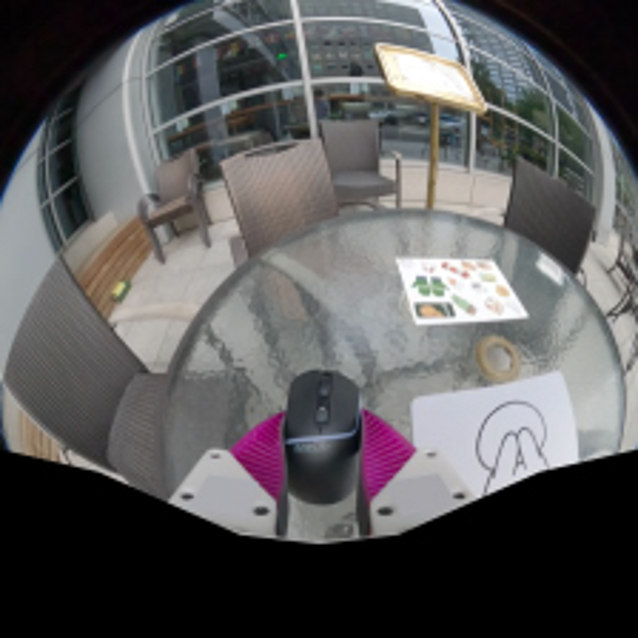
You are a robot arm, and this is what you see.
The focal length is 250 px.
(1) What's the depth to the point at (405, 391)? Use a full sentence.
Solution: The range from the camera to the point at (405, 391) is 26.4 cm.
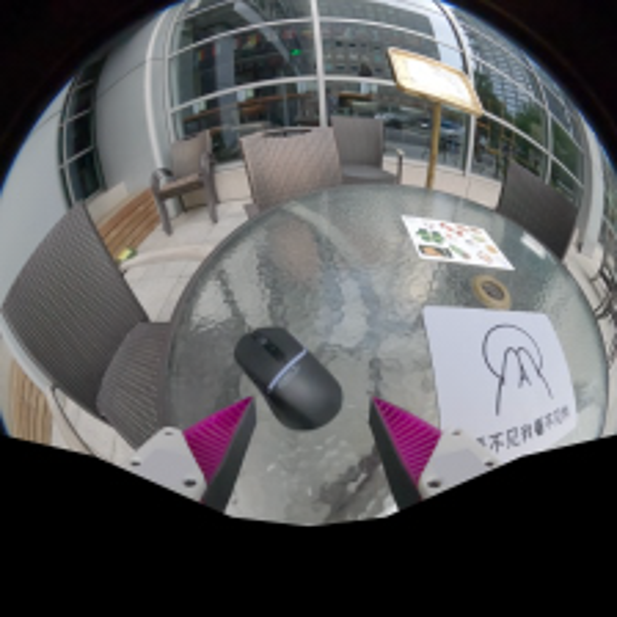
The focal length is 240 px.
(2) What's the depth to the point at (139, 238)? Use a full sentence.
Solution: The range from the camera to the point at (139, 238) is 211.8 cm.
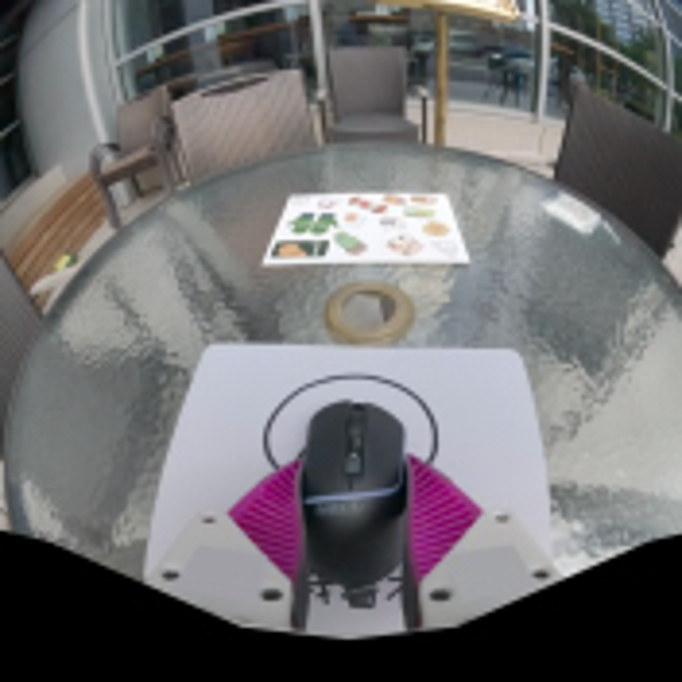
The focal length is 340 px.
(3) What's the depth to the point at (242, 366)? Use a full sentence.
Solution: The range from the camera to the point at (242, 366) is 26.7 cm.
